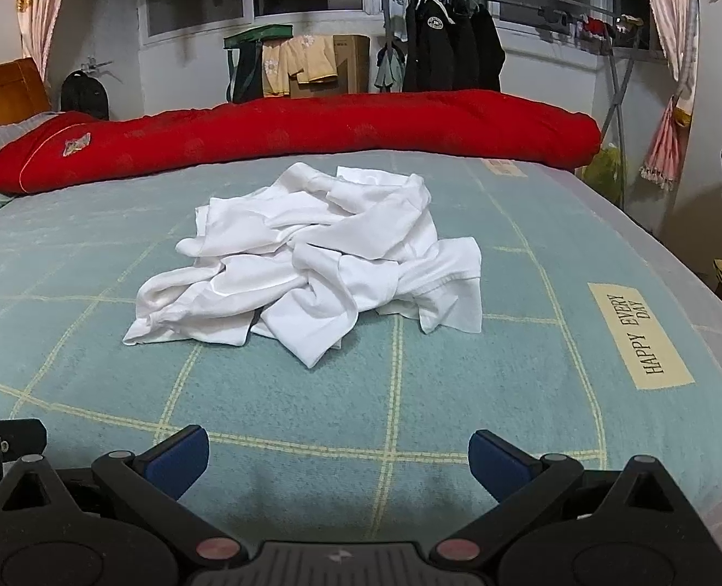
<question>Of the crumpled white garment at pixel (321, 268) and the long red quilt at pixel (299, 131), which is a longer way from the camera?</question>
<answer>The long red quilt, by depth.</answer>
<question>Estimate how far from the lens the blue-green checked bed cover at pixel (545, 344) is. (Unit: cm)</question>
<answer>About 32.1 centimeters.</answer>
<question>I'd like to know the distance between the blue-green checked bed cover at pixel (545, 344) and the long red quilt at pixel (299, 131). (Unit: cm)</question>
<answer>That's roughly 73.3 centimeters.</answer>
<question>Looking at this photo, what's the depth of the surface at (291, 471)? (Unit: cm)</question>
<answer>Roughly 22.4 centimeters.</answer>
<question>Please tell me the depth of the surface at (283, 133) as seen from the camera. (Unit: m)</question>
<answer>Around 0.858 meters.</answer>
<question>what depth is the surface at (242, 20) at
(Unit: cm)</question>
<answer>Around 212.0 centimeters.</answer>
